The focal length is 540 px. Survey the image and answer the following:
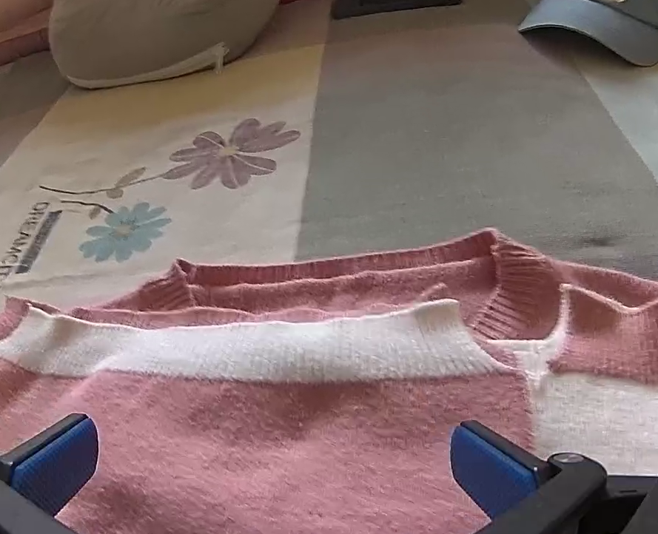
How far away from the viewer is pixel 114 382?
254mm

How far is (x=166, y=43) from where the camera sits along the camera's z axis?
57.2 cm

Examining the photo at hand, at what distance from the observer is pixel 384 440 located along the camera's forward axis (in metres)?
0.214

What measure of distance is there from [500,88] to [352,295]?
26.2 centimetres

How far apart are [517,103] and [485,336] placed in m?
0.246

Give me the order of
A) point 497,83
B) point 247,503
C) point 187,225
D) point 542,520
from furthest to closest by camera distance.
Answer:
point 497,83, point 187,225, point 247,503, point 542,520

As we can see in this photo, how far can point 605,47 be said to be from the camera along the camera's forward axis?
18.77 inches

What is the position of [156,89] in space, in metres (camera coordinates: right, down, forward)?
(-0.189, -0.201, 0.576)

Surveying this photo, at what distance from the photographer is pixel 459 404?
0.714 ft

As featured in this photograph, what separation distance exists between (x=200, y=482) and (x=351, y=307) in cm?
12.2

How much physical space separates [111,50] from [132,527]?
565 mm

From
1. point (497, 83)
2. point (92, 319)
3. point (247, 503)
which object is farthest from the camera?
point (497, 83)

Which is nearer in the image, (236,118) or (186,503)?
(186,503)

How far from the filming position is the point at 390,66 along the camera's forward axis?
1.649 feet

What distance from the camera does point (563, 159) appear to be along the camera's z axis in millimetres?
358

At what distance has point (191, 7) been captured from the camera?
55.9 cm

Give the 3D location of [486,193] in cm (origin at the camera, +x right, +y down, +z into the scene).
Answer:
(10.2, -4.8, 34.5)

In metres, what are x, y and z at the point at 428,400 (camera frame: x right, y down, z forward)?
(0.041, 0.054, 0.221)

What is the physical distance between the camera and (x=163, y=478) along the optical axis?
0.211 metres

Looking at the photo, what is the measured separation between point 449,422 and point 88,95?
0.593m

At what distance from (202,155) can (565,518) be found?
1.404 feet

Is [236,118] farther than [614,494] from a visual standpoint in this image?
Yes

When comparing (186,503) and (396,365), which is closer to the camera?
(186,503)
